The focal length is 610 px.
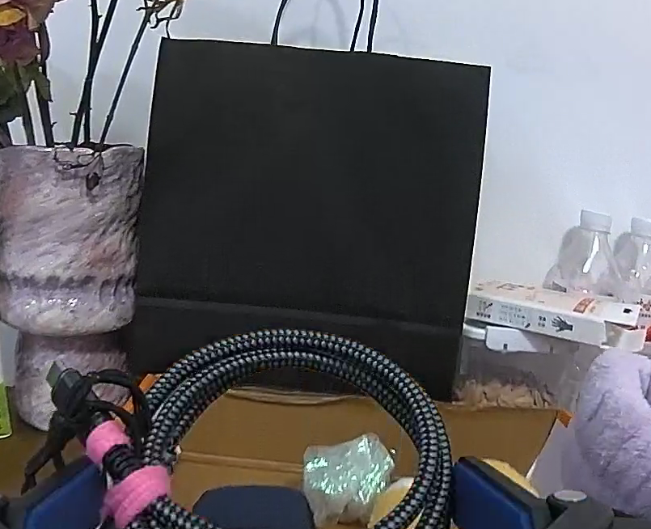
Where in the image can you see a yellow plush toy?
(397, 498)

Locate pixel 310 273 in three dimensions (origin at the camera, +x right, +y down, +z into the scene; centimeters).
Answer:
(-1.1, 0.7, 45.6)

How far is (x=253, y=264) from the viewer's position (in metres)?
0.453

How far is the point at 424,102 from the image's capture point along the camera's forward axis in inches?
17.10

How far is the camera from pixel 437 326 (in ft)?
1.513

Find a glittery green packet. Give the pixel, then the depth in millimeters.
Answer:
(348, 474), 367 millimeters

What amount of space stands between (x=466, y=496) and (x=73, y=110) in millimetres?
525

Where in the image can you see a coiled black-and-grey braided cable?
[417, 425]

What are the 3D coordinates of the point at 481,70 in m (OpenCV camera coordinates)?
(0.117, -0.145, 0.425)

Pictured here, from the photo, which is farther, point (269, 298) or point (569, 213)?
point (569, 213)

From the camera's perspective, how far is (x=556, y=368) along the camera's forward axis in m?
0.487

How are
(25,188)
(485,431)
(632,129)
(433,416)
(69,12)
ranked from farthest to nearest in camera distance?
(632,129) > (69,12) > (485,431) > (25,188) > (433,416)

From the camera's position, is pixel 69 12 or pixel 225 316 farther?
pixel 69 12

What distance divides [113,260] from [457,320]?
27.2 centimetres

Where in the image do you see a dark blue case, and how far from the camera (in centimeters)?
(251,514), 33.1 centimeters

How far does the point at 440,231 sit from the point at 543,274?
0.644ft

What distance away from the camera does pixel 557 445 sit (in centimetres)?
43.7

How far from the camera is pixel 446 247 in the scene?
1.478 ft

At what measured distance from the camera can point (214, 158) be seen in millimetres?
441

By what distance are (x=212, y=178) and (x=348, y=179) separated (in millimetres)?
102

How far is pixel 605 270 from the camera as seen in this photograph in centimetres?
56.5
